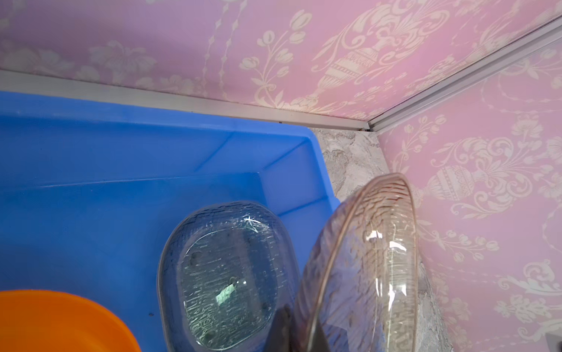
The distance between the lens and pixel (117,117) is 5.9 inches.
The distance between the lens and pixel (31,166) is 6.5 inches.
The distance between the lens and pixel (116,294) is 7.8 inches.
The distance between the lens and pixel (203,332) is 8.8 inches.
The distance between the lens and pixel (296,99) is 16.8 inches.
